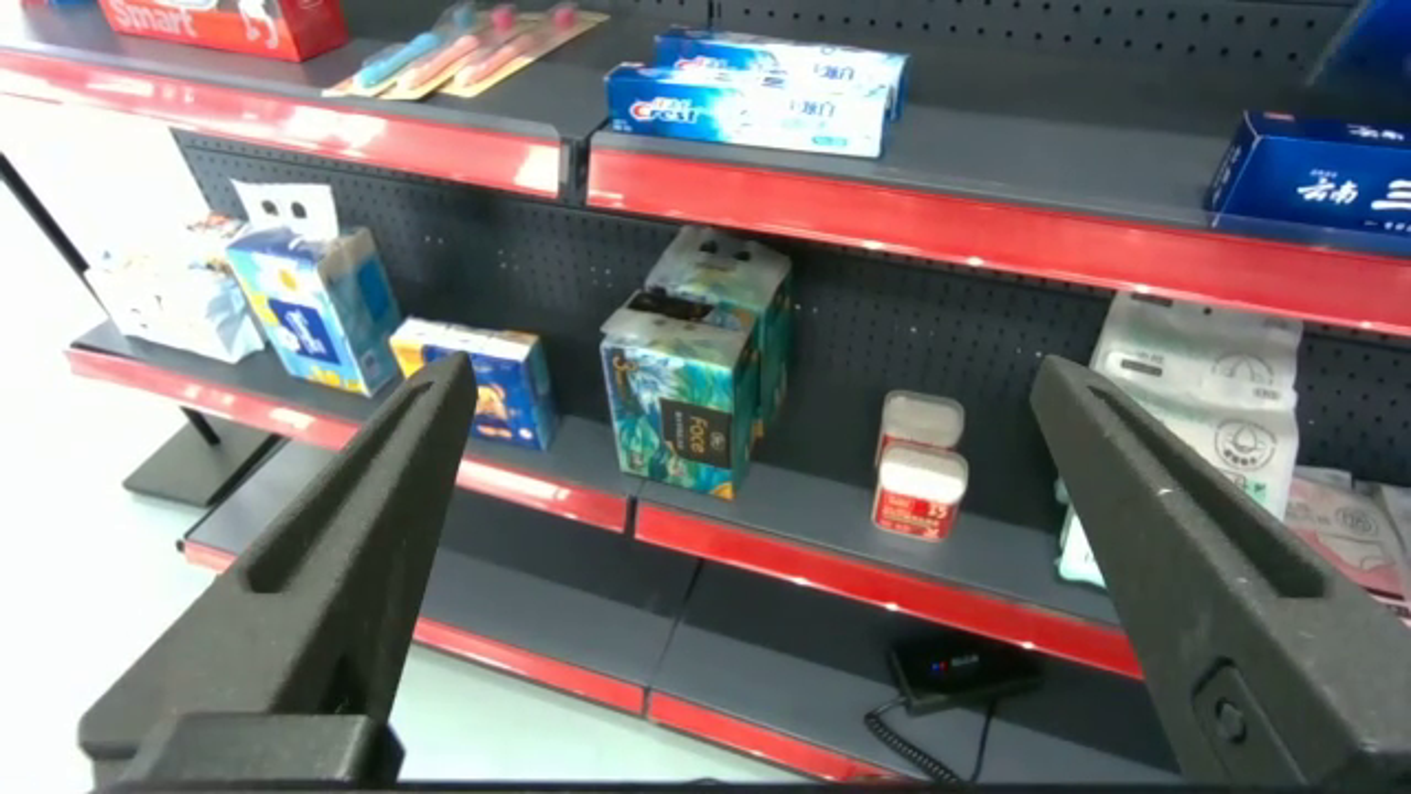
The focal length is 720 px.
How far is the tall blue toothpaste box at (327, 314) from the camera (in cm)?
78.3
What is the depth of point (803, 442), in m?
0.82
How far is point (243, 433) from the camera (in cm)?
133.2
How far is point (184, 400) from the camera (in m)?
0.91
